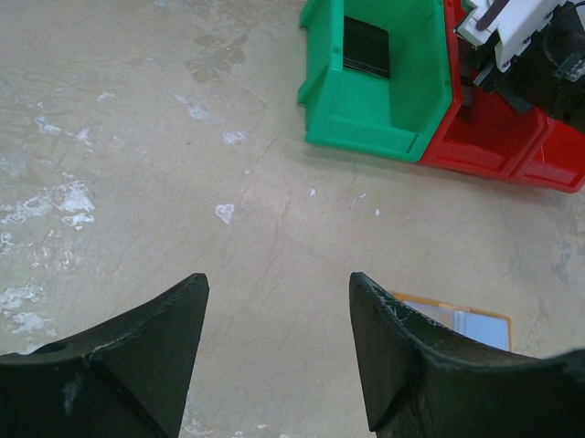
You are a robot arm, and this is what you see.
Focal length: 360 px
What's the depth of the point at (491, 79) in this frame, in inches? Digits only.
11.5

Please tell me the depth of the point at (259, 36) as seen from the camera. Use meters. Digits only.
0.349

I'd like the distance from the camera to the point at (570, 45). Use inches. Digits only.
10.4

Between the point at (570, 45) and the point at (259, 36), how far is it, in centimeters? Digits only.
26.2

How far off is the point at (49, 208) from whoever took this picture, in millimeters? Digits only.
254

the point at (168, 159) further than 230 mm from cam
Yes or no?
yes

